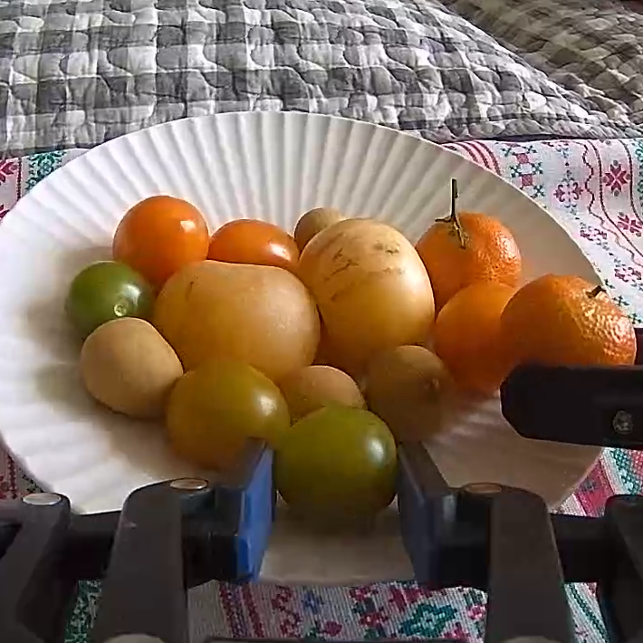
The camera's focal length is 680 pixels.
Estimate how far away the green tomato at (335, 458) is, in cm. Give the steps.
Physical span ≈ 2.8 cm
Edge pixels: (332, 404), (340, 528)
Apparent span = √((340 − 332)² + (528 − 404)²) = 124 px
Depth = focal length × physical span ÷ apparent span = 680 × 2.8 ÷ 124 = 15.4 cm
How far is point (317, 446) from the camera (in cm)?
14.2
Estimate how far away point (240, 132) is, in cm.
27.9
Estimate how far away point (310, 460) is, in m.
0.141
